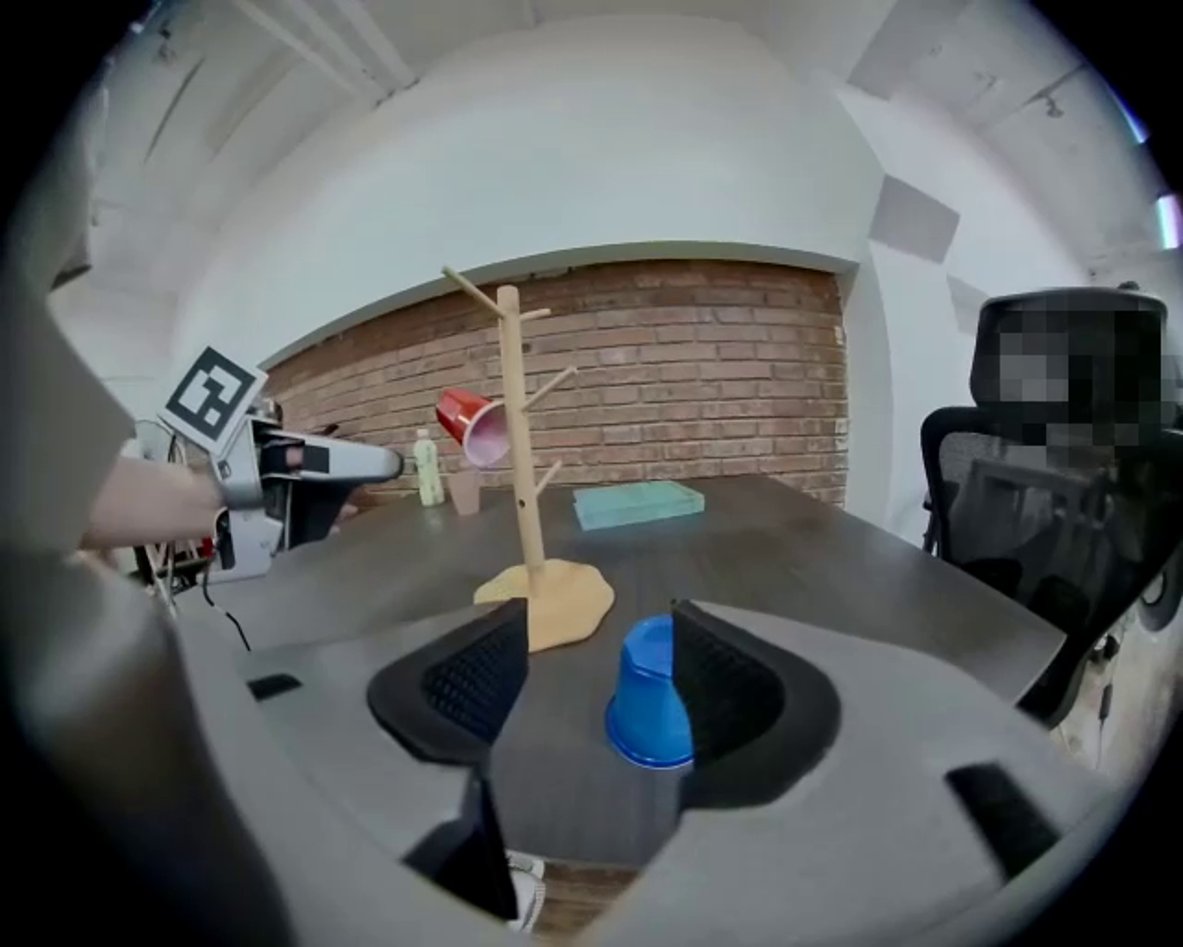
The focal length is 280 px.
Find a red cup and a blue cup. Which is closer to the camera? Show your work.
Red cup: pixel (474, 418), depth ≈ 25.2 cm
Blue cup: pixel (647, 714), depth ≈ 11.9 cm
Depths: 11.9 < 25.2
Closer: blue cup
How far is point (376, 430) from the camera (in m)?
0.933
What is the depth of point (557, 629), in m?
0.241
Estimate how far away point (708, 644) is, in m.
0.077
